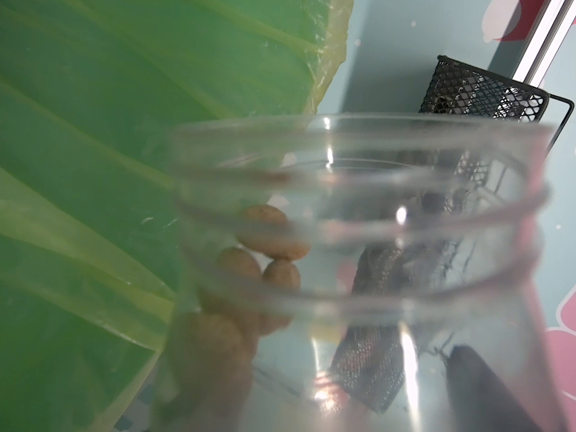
> How much greater is the camera distance to the spot at pixel 87,339 than to the spot at pixel 486,411?
A. 18mm
B. 32mm
C. 58mm
D. 10mm
C.
> Can you estimate how far the spot at pixel 128,345 is from the spot at pixel 387,102?
A. 141mm
B. 200mm
C. 282mm
D. 399mm
D.
> What depth would a depth sensor at the camera report for the spot at pixel 457,399?
A. 85mm
B. 141mm
A.
> What distance is the spot at pixel 242,30 from the camera at?
A. 30mm
B. 161mm
C. 52mm
D. 92mm
B.
